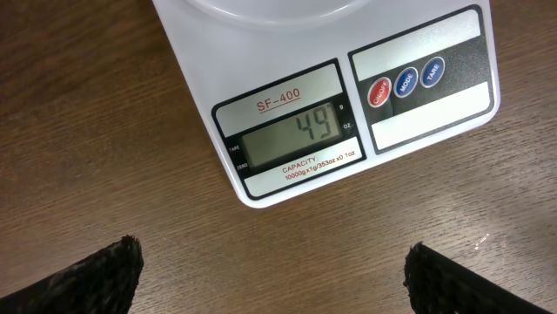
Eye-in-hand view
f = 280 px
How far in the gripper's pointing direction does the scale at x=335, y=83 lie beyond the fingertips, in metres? ~0.076 m
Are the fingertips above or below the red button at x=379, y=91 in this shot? below
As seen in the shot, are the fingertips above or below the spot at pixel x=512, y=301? above
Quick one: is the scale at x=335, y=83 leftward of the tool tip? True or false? false
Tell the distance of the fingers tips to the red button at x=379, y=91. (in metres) ~0.101 m
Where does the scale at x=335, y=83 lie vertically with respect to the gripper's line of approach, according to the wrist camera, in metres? up: 0.043 m
